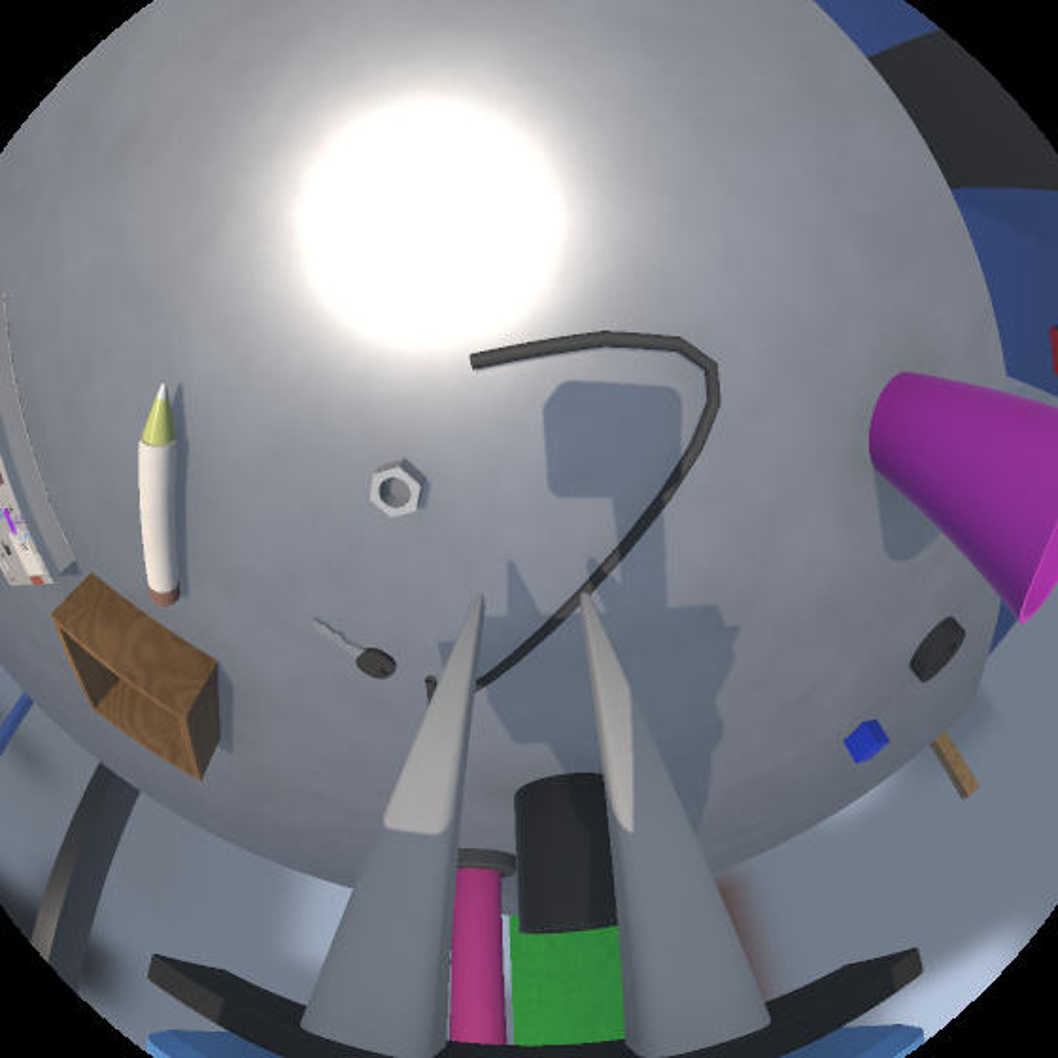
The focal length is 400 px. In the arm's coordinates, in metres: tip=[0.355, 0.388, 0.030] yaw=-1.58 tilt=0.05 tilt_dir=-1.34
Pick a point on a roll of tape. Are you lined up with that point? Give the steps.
Roll of tape: at (934, 647)
Spot straight below the gripper: (526, 530)
Gap right in the picture ≈ 0.331 m
Gap up in the picture ≈ -0.118 m
Picture right, in the arm's axes = (cos(yaw), sin(yaw)) = (cos(-1.58), sin(-1.58)) = (-0.009, -1.000)
Picture up, in the arm's axes = (-sin(yaw), cos(yaw)) = (1.000, -0.009)
Move = gap right × picture right + gap up × picture up = 0.331 × (-0.009, -1.000) + (-0.118) × (1.000, -0.009) = (-0.121, -0.330) m
Target = tip + move = (0.355, 0.388) + (-0.121, -0.330) = (0.234, 0.058) m
Length of the move = √((-0.121)² + (-0.330)²) = 0.351 m
Lined up (within 0.02 m)? 0.351 ≥ 0.02, so no
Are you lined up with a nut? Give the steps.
Nut: at (392, 499)
Spot straight below the gripper: (526, 530)
Gap right in the picture ≈ -0.045 m
Gap up in the picture ≈ 0.016 m
Picture right, in the arm's axes = (cos(yaw), sin(yaw)) = (cos(-1.58), sin(-1.58)) = (-0.009, -1.000)
Picture up, in the arm's axes = (-sin(yaw), cos(yaw)) = (1.000, -0.009)
Move = gap right × picture right + gap up × picture up = -0.045 × (-0.009, -1.000) + 0.016 × (1.000, -0.009) = (0.016, 0.045) m
Target = tip + move = (0.355, 0.388) + (0.016, 0.045) = (0.371, 0.433) m
Length of the move = √(0.016² + 0.045²) = 0.048 m
Lined up (within 0.02 m)? 0.048 ≥ 0.02, so no
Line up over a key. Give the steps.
Key: at (365, 656)
Spot straight below the gripper: (526, 530)
Gap right in the picture ≈ -0.075 m
Gap up in the picture ≈ -0.063 m
Picture right, in the arm's axes = (cos(yaw), sin(yaw)) = (cos(-1.58), sin(-1.58)) = (-0.009, -1.000)
Picture up, in the arm's axes = (-sin(yaw), cos(yaw)) = (1.000, -0.009)
Move = gap right × picture right + gap up × picture up = -0.075 × (-0.009, -1.000) + (-0.063) × (1.000, -0.009) = (-0.062, 0.076) m
Target = tip + move = (0.355, 0.388) + (-0.062, 0.076) = (0.293, 0.464) m
Length of the move = √((-0.062)² + 0.076²) = 0.098 m
Lined up before moving (within 0.02 m)? 0.098 ≥ 0.02, so no
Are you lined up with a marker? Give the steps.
Marker: at (159, 501)
Spot straight below the gripper: (526, 530)
Gap right in the picture ≈ -0.146 m
Gap up in the picture ≈ 0.027 m
Picture right, in the arm's axes = (cos(yaw), sin(yaw)) = (cos(-1.58), sin(-1.58)) = (-0.009, -1.000)
Picture up, in the arm's axes = (-sin(yaw), cos(yaw)) = (1.000, -0.009)
Move = gap right × picture right + gap up × picture up = -0.146 × (-0.009, -1.000) + 0.027 × (1.000, -0.009) = (0.028, 0.146) m
Target = tip + move = (0.355, 0.388) + (0.028, 0.146) = (0.383, 0.534) m
Length of the move = √(0.028² + 0.146²) = 0.149 m
Lined up (within 0.02 m)? 0.149 ≥ 0.02, so no
